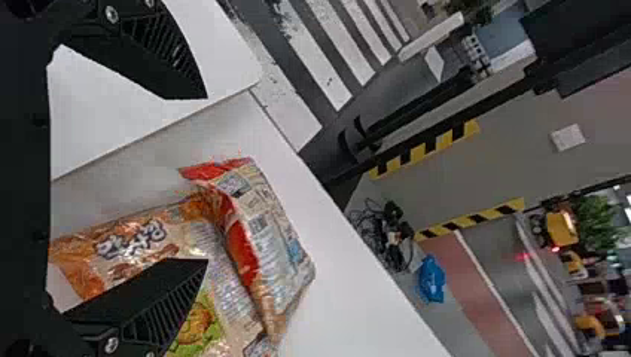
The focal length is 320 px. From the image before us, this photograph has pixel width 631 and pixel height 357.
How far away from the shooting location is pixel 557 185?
1926 millimetres

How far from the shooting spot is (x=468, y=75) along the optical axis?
2.19m

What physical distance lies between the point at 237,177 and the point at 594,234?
397.27 inches

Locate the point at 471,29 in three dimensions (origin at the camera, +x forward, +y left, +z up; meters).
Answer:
(12.185, -5.712, 5.634)

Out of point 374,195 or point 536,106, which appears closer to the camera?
point 536,106

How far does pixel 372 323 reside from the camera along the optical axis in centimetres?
57.8

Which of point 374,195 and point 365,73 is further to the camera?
point 365,73

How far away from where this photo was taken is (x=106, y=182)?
13.30 inches

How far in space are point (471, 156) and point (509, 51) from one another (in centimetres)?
1263.9

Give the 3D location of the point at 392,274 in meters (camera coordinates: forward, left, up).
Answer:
(2.073, -0.459, -0.626)

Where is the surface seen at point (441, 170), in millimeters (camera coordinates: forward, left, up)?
(2144, -801, 45)

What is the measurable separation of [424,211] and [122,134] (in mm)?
2256

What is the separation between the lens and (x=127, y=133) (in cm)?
33.3

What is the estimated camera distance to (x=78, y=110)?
1.003 ft

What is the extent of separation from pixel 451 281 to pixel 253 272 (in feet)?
9.37

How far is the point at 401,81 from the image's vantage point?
4.11m

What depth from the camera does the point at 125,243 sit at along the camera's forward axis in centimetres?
28.5

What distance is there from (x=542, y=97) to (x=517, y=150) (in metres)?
0.33

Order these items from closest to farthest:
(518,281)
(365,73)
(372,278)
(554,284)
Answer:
1. (372,278)
2. (365,73)
3. (518,281)
4. (554,284)

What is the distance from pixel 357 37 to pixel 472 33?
10.94 metres

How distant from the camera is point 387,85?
3.60 m

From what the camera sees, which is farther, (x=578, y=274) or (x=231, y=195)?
(x=578, y=274)

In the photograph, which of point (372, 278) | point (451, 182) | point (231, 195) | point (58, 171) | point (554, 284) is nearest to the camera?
point (58, 171)
